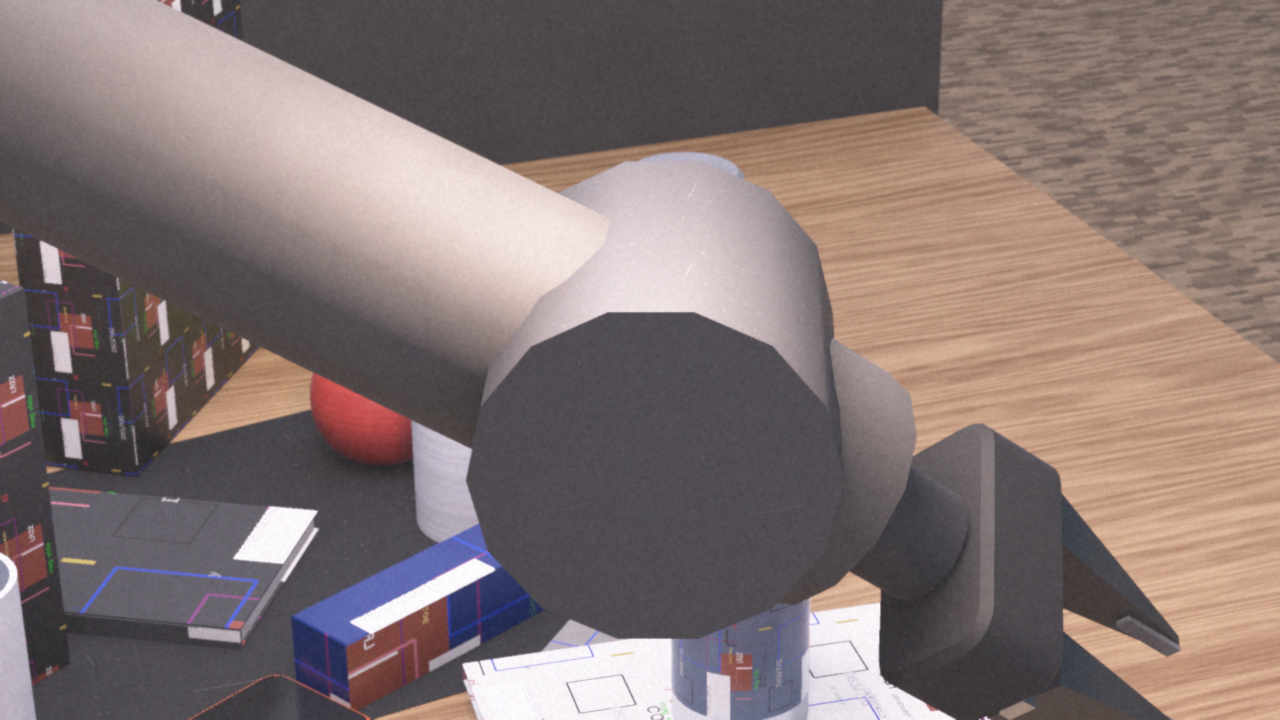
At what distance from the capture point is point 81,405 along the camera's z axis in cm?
144.1

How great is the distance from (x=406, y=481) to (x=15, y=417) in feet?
0.955

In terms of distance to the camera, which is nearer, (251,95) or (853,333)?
(251,95)

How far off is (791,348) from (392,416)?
0.694 m

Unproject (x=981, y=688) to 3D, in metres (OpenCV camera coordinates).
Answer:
(0.111, 0.107, 0.846)

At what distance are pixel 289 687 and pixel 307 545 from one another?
15.1 cm

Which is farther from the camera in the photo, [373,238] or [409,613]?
[409,613]

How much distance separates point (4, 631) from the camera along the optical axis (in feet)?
3.689

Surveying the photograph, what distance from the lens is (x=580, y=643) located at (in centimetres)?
126.4

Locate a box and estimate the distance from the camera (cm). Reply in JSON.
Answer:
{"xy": [407, 621], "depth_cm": 124.2}

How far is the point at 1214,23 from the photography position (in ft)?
14.270

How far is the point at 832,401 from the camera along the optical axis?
30.44 inches

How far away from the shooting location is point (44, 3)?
78.2cm

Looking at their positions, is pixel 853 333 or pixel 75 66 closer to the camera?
pixel 75 66

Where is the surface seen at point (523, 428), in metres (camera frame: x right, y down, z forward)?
(-0.034, 0.020, 0.751)

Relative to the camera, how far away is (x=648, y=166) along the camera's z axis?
0.837 m

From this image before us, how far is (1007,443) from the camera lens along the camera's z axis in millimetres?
876

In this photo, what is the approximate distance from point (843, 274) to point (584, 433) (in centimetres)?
96.4
